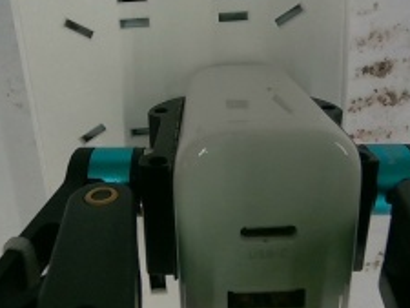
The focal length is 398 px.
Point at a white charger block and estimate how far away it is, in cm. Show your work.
Pixel: (267, 199)
Opposite edges: (175, 194), (359, 194)
Size in the image = 359 − 175 = 184 px
True size ≈ 3.0 cm
Distance = focal length × true size / size in the image = 398 × 3.0 / 184 = 6.5 cm
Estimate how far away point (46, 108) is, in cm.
10.7
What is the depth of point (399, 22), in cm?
13.1
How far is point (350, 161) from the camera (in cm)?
6.2
